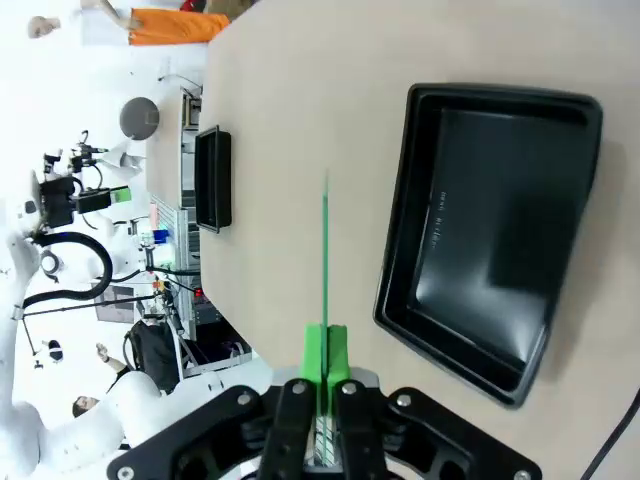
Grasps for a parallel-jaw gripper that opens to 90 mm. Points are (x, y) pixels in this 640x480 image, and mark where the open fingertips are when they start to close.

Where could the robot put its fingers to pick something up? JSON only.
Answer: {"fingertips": [[547, 253], [593, 270]]}

